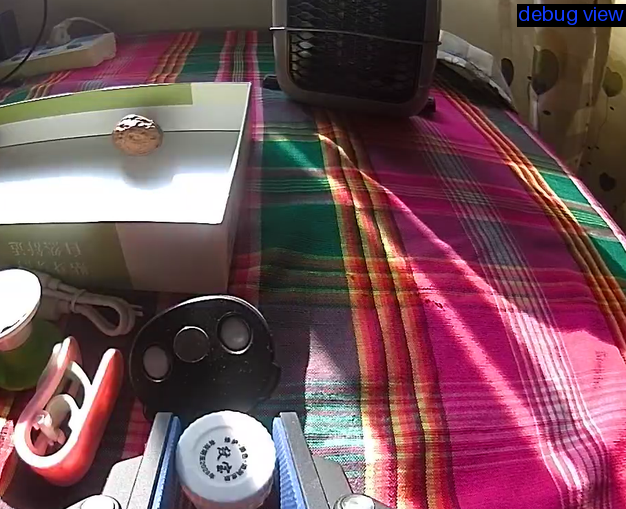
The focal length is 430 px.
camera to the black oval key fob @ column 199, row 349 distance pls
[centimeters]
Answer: 12.1 cm
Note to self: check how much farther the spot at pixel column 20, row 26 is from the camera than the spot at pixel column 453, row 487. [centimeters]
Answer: 35.7 cm
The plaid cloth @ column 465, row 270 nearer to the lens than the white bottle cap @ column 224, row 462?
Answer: no
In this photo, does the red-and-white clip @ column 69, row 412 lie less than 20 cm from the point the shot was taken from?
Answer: yes
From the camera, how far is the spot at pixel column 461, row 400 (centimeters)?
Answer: 13.9 cm
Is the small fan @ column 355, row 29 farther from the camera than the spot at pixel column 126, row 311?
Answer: yes
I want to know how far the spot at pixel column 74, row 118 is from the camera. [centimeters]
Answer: 24.8 cm
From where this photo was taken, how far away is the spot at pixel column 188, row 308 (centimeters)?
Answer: 12.6 cm
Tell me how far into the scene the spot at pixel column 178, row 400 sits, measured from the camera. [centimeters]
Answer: 11.7 cm
